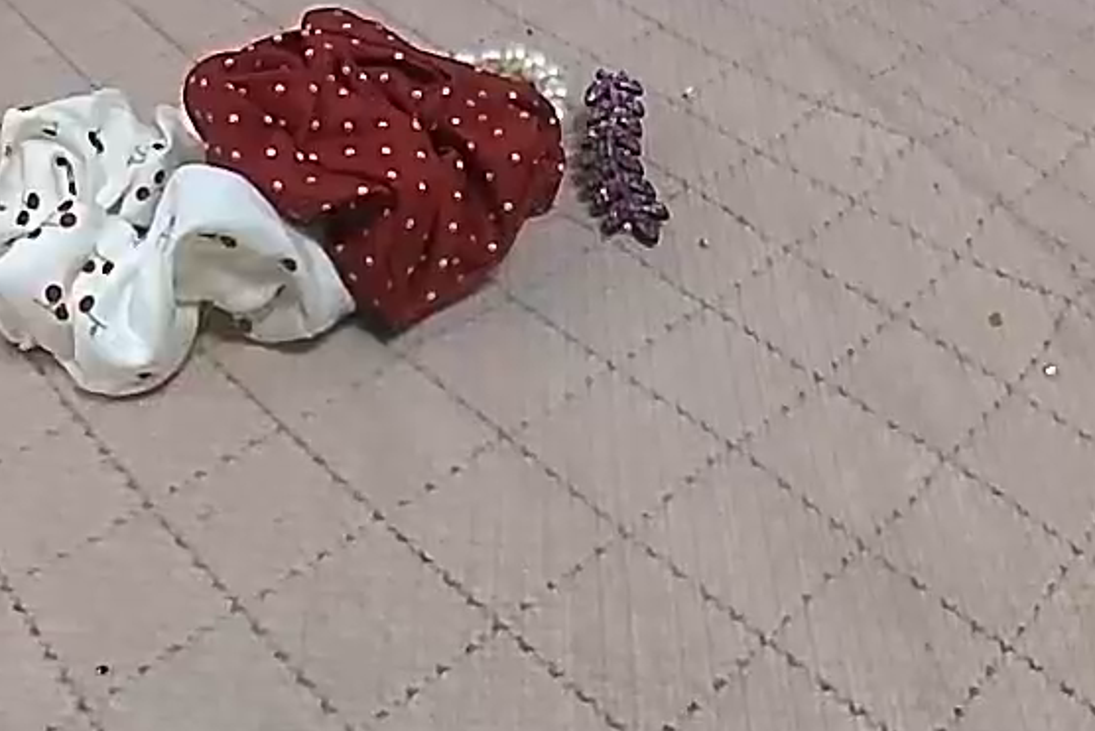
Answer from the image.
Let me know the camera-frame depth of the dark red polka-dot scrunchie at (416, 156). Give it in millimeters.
254 mm
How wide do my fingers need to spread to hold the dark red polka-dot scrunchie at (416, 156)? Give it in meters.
0.074 m
